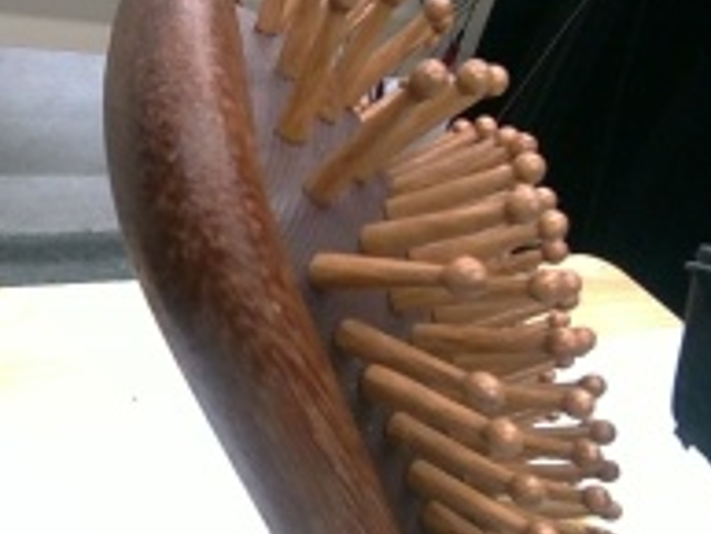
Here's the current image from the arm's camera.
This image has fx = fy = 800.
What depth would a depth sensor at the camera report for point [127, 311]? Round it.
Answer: Around 37 cm
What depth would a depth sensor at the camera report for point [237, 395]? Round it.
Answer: Around 6 cm
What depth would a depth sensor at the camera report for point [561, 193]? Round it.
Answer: Around 151 cm
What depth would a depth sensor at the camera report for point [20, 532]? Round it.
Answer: Around 25 cm
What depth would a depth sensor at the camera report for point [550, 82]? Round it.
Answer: Around 135 cm
